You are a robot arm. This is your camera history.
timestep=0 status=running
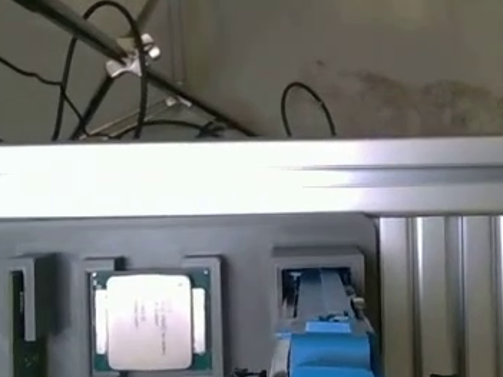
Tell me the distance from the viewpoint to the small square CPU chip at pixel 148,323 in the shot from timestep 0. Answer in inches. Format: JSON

{"value_in": 9.9}

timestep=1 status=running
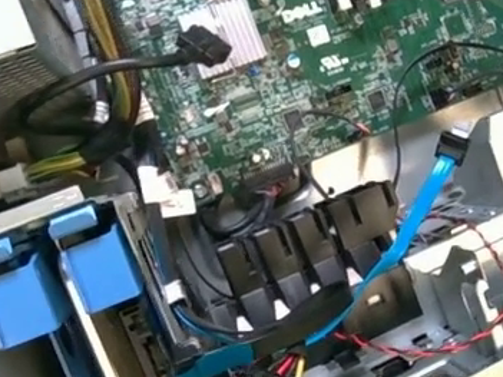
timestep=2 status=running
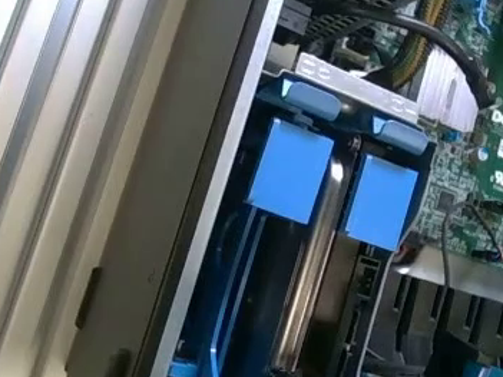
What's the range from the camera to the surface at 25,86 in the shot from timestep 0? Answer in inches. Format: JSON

{"value_in": 46.0}

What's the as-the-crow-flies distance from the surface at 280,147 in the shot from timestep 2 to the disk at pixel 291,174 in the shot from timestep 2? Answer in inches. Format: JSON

{"value_in": 0.3}

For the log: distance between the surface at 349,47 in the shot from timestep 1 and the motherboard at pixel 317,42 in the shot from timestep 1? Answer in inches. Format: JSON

{"value_in": 0.9}

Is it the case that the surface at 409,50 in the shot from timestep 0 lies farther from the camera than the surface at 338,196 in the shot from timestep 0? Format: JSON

{"value": true}

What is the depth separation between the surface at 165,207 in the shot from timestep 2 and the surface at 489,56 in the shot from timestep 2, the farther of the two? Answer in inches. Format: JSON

{"value_in": 7.1}

